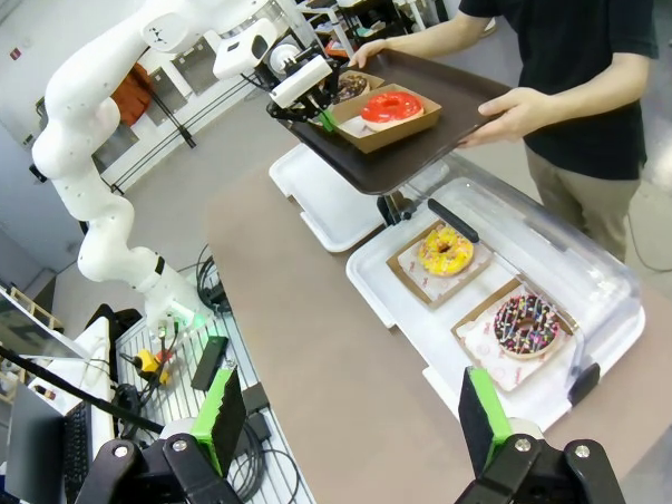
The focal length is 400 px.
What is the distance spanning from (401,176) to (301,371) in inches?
14.57

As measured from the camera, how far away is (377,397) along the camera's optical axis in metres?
0.584

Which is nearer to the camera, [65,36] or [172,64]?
[65,36]

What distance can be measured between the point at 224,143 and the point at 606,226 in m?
3.313

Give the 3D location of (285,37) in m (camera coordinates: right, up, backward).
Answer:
(-0.062, 0.268, -0.455)

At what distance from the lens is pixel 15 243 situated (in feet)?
11.665

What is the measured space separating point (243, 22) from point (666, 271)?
165.0 centimetres

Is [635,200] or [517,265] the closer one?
[517,265]

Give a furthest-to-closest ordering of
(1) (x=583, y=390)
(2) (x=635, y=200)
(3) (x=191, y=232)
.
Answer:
(3) (x=191, y=232), (2) (x=635, y=200), (1) (x=583, y=390)

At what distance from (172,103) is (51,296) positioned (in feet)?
7.978

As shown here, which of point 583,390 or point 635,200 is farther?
point 635,200

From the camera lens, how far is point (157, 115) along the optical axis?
3710 mm

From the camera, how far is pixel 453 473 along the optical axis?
46.4 centimetres

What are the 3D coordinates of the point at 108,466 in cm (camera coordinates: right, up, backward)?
(-5.8, -5.4, -8.2)

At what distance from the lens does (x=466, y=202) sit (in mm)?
719

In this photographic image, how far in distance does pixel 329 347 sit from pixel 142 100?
3673 mm

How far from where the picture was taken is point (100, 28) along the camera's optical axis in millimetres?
2976

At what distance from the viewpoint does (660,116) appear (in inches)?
64.50

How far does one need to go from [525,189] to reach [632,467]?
1.647 meters

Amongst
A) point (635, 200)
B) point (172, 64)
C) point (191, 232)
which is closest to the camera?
point (635, 200)

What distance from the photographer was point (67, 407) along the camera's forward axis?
3.404ft

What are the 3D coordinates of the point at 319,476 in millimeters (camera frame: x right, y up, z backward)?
(-25, -333, -537)

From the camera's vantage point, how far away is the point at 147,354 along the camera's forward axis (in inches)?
40.31
